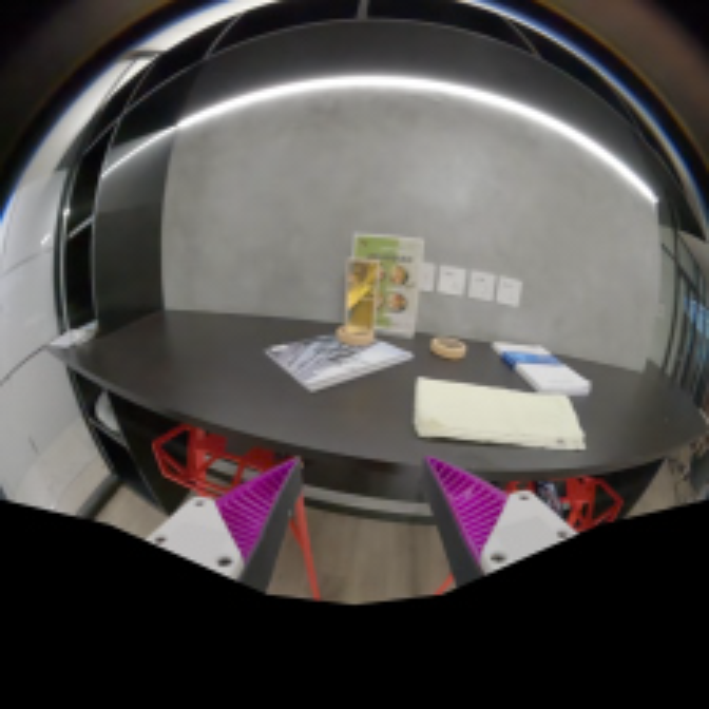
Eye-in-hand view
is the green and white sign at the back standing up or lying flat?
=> standing up
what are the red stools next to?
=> the dark table
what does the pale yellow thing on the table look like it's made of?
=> it looks like it's made of cloth.
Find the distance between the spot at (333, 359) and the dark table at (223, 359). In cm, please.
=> 27.9
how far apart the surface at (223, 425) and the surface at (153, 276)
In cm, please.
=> 98.5
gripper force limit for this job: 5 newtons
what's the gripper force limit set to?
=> the gripper force limit is 5 newtons.
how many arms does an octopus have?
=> eight
